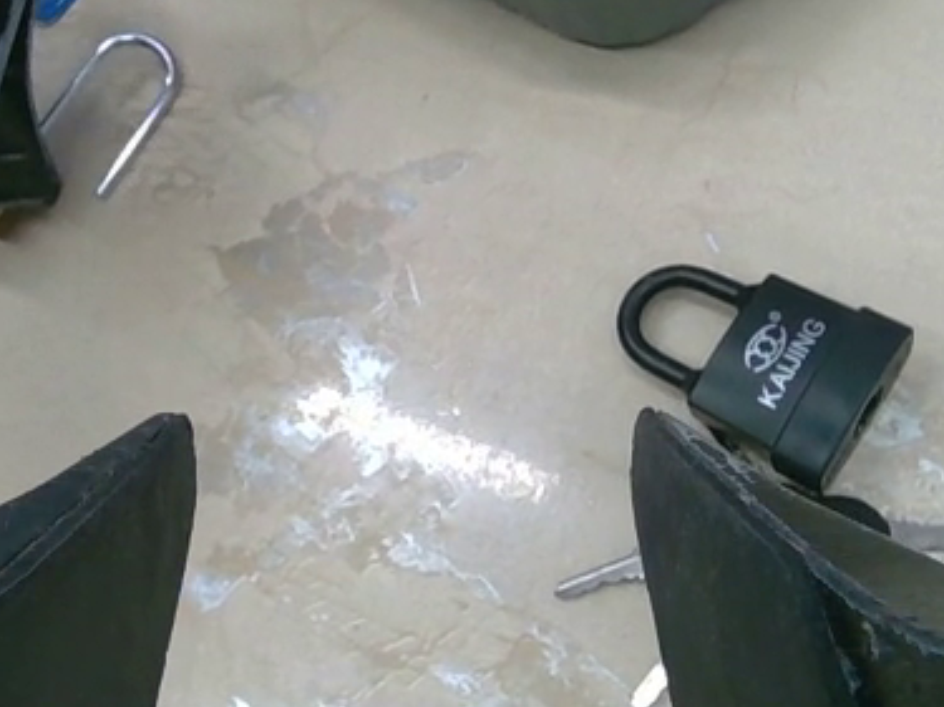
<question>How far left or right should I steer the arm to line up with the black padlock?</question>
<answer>11.5 cm to the right.</answer>
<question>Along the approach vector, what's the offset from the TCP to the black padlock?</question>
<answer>9.4 cm.</answer>
